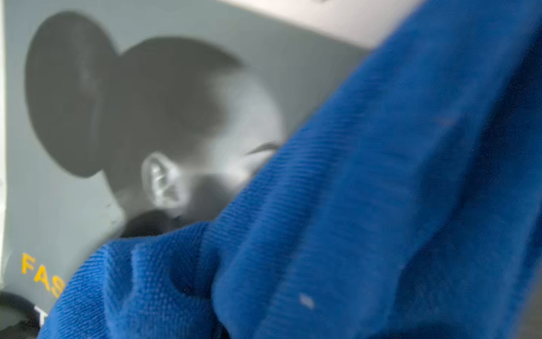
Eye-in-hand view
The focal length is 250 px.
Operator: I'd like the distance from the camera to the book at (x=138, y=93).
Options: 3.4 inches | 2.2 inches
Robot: 3.4 inches
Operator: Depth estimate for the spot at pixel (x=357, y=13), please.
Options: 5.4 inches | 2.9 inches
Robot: 2.9 inches
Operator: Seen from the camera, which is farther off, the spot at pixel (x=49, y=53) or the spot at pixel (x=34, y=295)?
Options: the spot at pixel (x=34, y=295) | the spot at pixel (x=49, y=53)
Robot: the spot at pixel (x=34, y=295)
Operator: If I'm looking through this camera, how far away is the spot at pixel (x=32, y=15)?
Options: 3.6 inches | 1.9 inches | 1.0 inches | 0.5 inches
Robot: 3.6 inches
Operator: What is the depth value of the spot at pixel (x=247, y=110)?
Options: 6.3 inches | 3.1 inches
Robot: 3.1 inches
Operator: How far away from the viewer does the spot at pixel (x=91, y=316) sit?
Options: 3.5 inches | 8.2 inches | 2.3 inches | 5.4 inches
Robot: 3.5 inches
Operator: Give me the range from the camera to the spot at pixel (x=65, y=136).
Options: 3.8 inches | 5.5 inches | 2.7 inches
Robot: 3.8 inches
